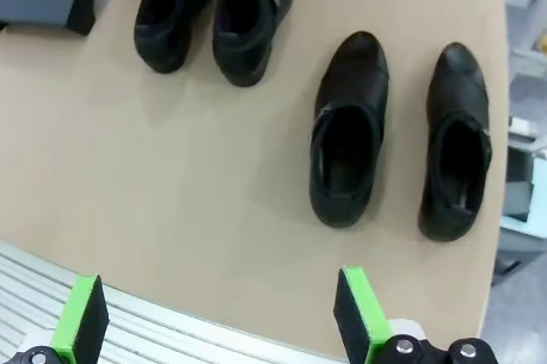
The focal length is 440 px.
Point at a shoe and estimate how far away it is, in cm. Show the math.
Location: (350, 105)
Opposite edges: (314, 125), (383, 133)
Size in the image = sqrt((383 - 314)**2 + (133 - 125)**2) = 69 px
Physical size ~ 7.9 cm
Distance = focal length * physical size / size in the image = 440 * 7.9 / 69 = 50.4 cm
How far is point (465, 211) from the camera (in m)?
0.387
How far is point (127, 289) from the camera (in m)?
0.554
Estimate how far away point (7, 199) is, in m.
0.651
